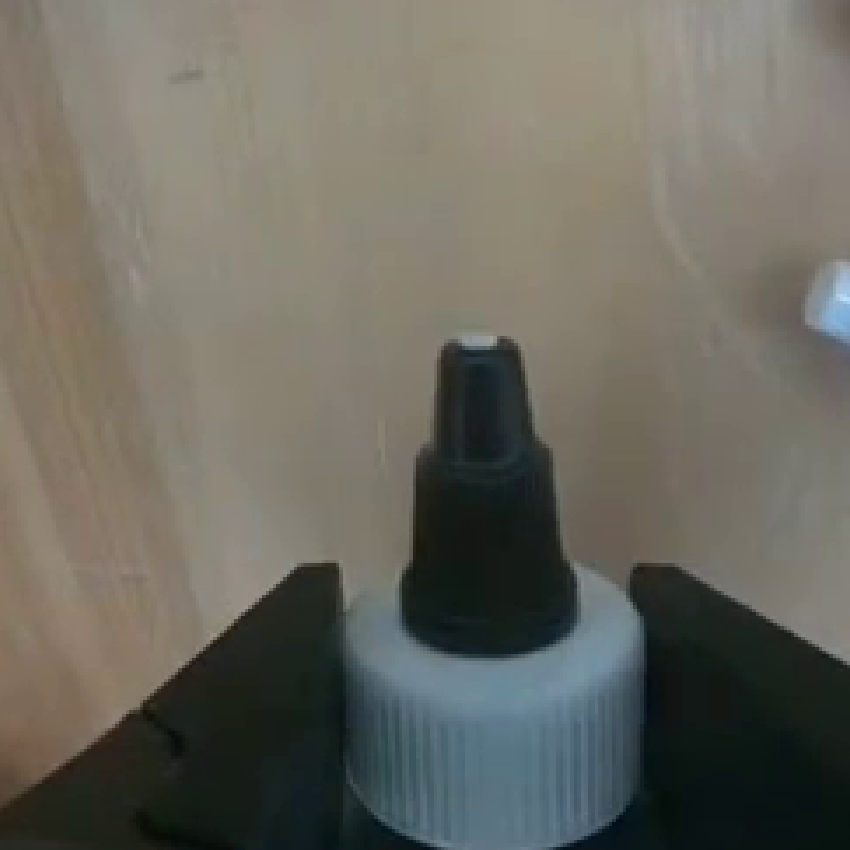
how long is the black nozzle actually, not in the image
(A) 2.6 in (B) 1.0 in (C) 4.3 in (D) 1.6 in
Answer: B
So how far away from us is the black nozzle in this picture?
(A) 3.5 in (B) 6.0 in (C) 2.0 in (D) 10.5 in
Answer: A
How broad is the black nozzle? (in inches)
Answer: 0.4 in
